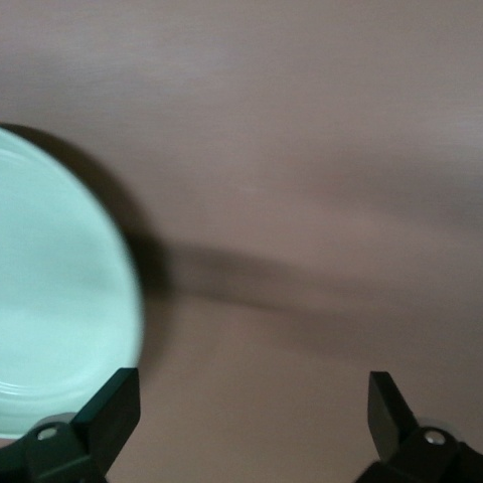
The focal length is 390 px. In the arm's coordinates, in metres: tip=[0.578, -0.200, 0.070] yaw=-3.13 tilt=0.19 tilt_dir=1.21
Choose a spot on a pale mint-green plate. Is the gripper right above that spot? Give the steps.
Pale mint-green plate: at (25, 302)
Going straight down, the gripper lands at: (270, 316)
Offset right in the picture: about -0.154 m
Offset up in the picture: about 0.009 m
Picture right, in the arm's axes = (cos(yaw), sin(yaw)) = (cos(-3.13), sin(-3.13)) = (-1.000, -0.012)
Picture up, in the arm's axes = (-sin(yaw), cos(yaw)) = (0.012, -1.000)
Move = offset right * picture right + offset up * picture up = -0.154 * (-1.000, -0.012) + 0.009 * (0.012, -1.000) = (0.154, -0.007) m
New position = tip + move = (0.578, -0.200) + (0.154, -0.007) = (0.732, -0.207) m
Length of the move = sqrt(0.154^2 + (-0.007)^2) = 0.154 m
Lined up (within 0.02 m)? 0.154 >= 0.02, so no
